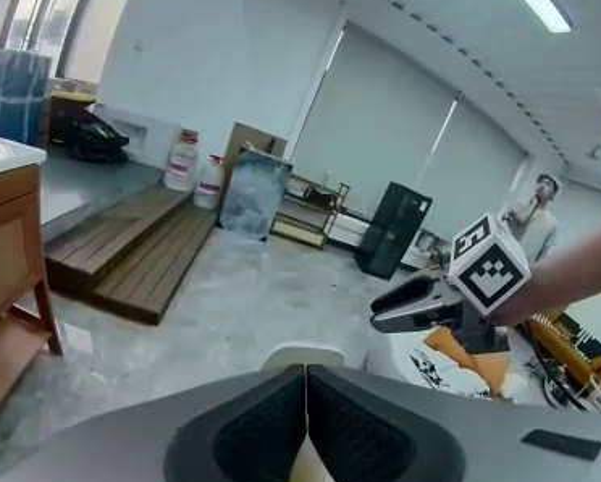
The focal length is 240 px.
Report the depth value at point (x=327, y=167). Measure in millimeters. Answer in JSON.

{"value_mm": 2837}

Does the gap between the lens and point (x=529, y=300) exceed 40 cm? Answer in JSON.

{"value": false}

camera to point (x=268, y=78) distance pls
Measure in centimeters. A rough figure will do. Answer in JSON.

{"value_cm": 232}

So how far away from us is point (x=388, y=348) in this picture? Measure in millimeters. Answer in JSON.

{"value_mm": 1179}

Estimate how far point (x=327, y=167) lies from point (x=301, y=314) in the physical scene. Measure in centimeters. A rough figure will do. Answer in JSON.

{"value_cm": 188}

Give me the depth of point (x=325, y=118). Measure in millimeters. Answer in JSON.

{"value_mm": 2631}

